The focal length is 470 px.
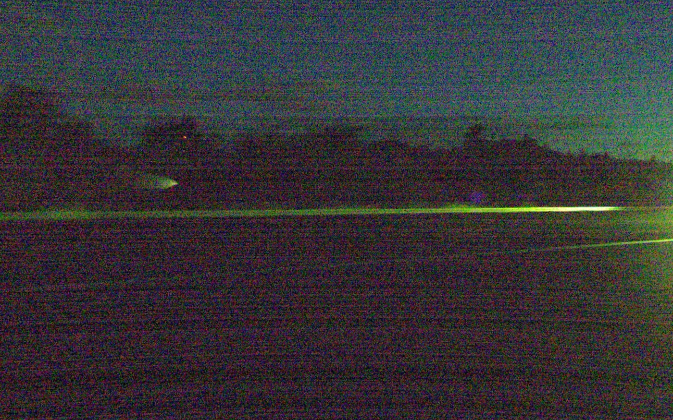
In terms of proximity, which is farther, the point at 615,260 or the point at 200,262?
the point at 615,260

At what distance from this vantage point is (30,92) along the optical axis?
241ft

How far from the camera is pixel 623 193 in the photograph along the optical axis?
55.1 metres

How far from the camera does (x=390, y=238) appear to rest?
476 inches

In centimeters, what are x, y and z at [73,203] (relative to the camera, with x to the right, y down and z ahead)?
(-1452, -38, 2669)

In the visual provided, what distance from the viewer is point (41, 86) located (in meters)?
68.9

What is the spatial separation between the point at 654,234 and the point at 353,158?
23.7 metres

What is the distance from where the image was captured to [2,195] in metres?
25.7

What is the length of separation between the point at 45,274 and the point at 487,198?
4186 centimetres

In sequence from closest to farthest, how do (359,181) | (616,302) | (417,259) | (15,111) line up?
(616,302) → (417,259) → (359,181) → (15,111)

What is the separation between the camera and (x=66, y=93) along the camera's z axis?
7278 cm

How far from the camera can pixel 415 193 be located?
127 ft

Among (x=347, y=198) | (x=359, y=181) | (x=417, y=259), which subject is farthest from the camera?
(x=359, y=181)

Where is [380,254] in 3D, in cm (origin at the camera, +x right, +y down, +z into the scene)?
(99, 94, 1053)

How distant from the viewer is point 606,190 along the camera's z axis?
52.7 metres

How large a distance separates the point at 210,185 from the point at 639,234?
23469 mm

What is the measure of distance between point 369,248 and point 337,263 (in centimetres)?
259

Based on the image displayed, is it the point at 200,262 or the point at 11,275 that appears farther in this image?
the point at 200,262

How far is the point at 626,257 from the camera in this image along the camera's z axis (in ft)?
34.0

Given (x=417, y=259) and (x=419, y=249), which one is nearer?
(x=417, y=259)

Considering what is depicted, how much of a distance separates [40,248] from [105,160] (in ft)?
94.1

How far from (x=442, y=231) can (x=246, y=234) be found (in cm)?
559

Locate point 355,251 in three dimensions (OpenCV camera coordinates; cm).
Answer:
(44, 90, 1082)
